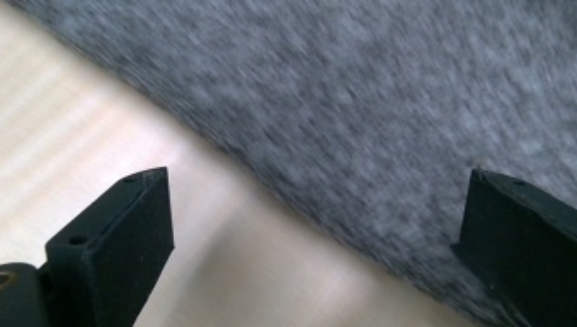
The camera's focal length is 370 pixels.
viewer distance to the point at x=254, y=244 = 11.8 centimeters
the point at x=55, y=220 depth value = 12.0 centimeters
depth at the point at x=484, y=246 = 8.6 centimeters
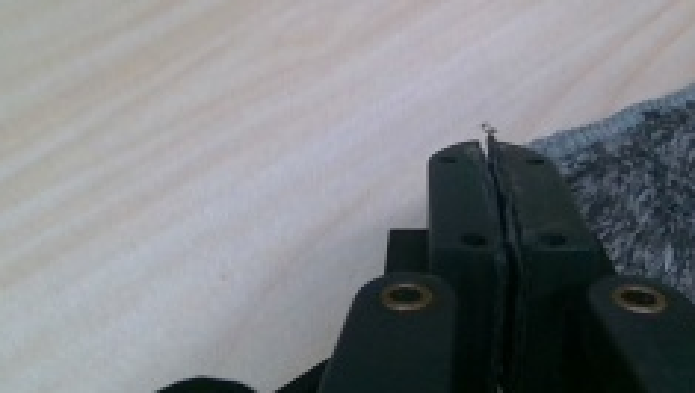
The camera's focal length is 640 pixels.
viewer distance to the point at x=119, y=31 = 18.4 centimeters
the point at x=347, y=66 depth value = 17.6 centimeters
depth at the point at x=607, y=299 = 7.3 centimeters
